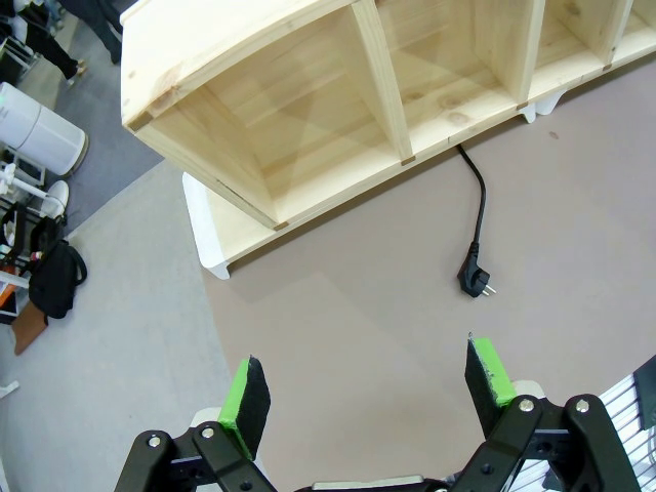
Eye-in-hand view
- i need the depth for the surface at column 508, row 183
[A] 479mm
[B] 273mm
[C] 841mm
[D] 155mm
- A
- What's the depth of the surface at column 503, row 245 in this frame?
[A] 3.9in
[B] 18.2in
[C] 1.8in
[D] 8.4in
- B
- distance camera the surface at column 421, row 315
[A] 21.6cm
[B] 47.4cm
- B
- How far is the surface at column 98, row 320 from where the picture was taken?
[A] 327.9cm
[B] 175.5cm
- B
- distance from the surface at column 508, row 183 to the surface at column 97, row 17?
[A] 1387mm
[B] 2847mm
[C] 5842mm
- B
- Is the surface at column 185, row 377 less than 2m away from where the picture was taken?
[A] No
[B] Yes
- B
